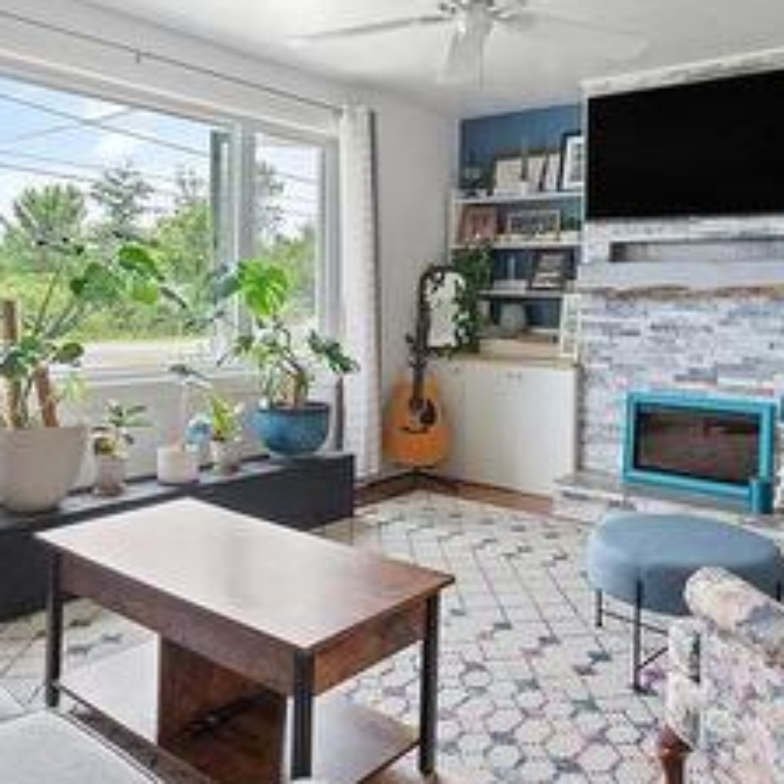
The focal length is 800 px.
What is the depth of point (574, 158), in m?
4.785
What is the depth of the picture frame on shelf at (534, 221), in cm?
507.0
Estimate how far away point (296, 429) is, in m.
3.877
